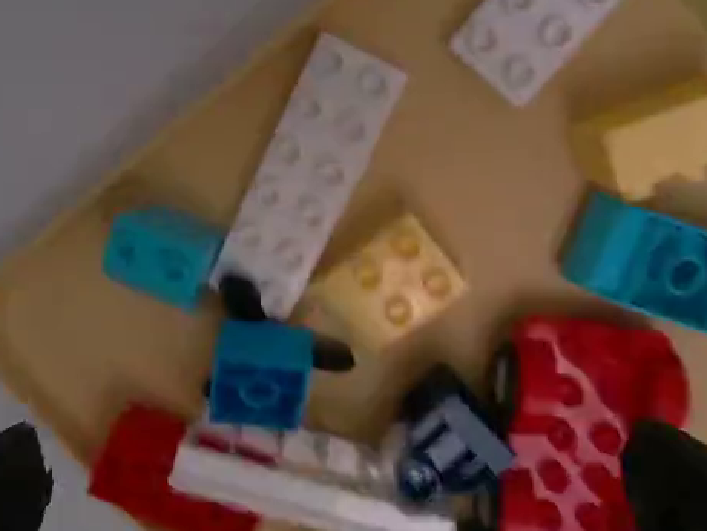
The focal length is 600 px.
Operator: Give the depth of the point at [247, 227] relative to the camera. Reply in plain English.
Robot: Around 210 mm.
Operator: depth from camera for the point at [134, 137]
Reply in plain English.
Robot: 212 mm from the camera.
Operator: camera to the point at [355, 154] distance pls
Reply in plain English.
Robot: It's roughly 204 mm from the lens.
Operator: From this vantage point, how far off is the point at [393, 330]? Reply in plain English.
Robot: The point at [393, 330] sits about 209 mm away.
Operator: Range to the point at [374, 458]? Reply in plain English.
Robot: Approximately 223 mm.
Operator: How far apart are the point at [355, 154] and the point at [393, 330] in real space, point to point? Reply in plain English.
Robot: Around 62 mm, point to point.
